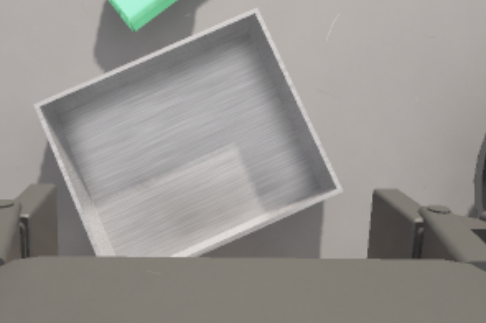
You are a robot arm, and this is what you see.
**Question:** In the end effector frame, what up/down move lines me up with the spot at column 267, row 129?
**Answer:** 0.5 centimeters up

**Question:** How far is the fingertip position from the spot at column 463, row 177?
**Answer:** 18.4 centimeters

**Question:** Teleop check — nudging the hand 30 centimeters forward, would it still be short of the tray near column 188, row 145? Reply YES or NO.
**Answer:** NO

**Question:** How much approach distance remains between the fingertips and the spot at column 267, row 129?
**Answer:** 13.1 centimeters

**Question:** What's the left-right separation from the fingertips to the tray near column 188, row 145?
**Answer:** 0.4 centimeters left

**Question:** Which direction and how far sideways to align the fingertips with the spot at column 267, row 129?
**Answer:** 3.6 centimeters right

